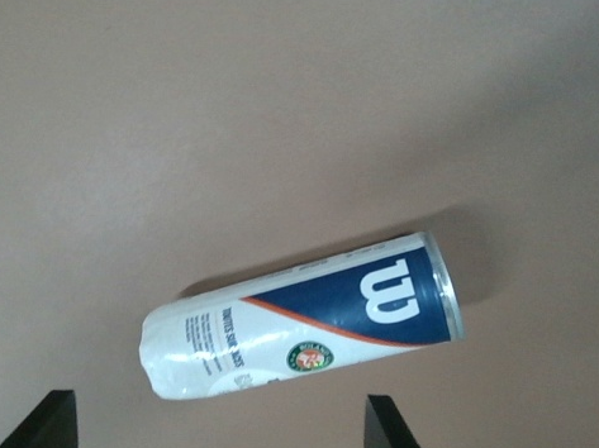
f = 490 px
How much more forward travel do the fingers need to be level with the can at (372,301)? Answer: About 13.7 cm
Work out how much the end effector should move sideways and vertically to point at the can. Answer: 8.4 cm right / 1.1 cm up
